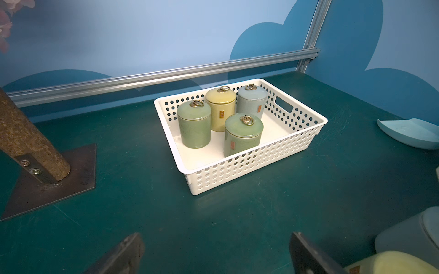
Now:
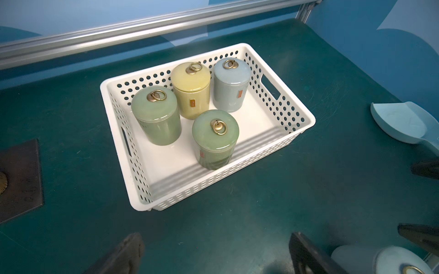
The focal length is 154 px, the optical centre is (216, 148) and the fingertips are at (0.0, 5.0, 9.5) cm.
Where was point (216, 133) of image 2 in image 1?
[245, 123]
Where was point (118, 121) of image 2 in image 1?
[167, 122]
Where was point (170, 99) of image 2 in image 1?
[206, 106]
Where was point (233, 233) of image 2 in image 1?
[265, 218]
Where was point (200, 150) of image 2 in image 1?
[231, 141]
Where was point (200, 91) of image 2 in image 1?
[228, 104]
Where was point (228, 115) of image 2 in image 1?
[253, 115]
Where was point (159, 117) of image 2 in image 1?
[197, 117]
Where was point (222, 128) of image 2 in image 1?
[250, 121]
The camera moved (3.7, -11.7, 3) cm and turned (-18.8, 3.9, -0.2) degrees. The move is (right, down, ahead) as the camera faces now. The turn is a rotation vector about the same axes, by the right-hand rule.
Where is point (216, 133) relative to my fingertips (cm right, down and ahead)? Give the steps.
Same point in image 1: (245, 123)
Lens distortion: small
With the camera's turn undone = (245, 123) rotated by (18.8, -3.9, 0.2) degrees = (237, 67)
Shift in y = 67 − 133 = -66 px
Pixels from centre = 67 − 148 = -81 px
Depth = (focal length × move down − pixels from centre × move ahead) ÷ shift = (154 × (-11.7) − (-81) × 3) ÷ (-66) = (-1801.8 − (-243)) ÷ (-66) = -1558.8 ÷ (-66) = 23.6 cm
Right of the camera = (x − centre x) × depth ÷ focal length = (216 − 216) × 23.6 ÷ 154 = 0.0 cm
Down from the camera = (y − centre y) × depth ÷ focal length = (133 − 148) × 23.6 ÷ 154 = -2.3 cm
Offset = (right, down, depth) − fingertips = (0.0, -2.3, 23.6) − (0.0, 5.0, 9.5) = (0.0, -7.3, 14.1) cm
Between the fingers? no
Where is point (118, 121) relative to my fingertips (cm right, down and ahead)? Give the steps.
Same point in image 1: (167, 122)
Lens distortion: small
With the camera's turn undone = (167, 122) rotated by (18.8, -3.9, 0.2) degrees = (148, 63)
Shift in y = 63 − 121 = -58 px
Pixels from centre = 63 − 148 = -85 px
Depth = (focal length × move down − pixels from centre × move ahead) ÷ shift = (154 × (-11.7) − (-85) × 3) ÷ (-58) = (-1801.8 − (-255)) ÷ (-58) = -1546.8 ÷ (-58) = 26.7 cm
Right of the camera ≈ -17.0 cm
Down from the camera ≈ -4.5 cm
Offset = (right, down, depth) − fingertips = (-17.0, -4.5, 26.7) − (0.0, 5.0, 9.5) = (-17.0, -9.5, 17.2) cm
Between the fingers? no
